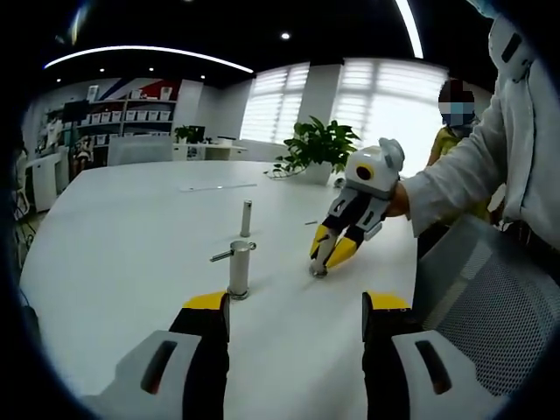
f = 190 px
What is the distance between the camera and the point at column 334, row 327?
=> 6.4 in.
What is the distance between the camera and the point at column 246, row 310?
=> 6.5 in.
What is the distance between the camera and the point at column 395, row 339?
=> 2.1 in.
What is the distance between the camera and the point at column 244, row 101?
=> 148.3 in.
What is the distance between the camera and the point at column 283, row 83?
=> 121.5 in.
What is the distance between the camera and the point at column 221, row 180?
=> 25.1 in.
